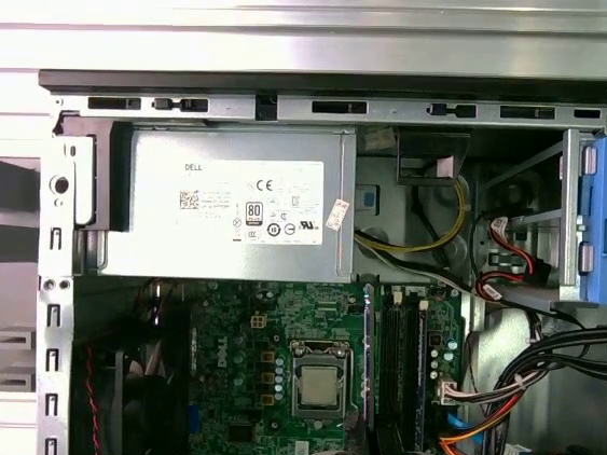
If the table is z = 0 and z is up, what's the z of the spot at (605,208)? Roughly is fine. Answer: 0.00 meters
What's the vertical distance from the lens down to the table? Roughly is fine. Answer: 0.21 meters
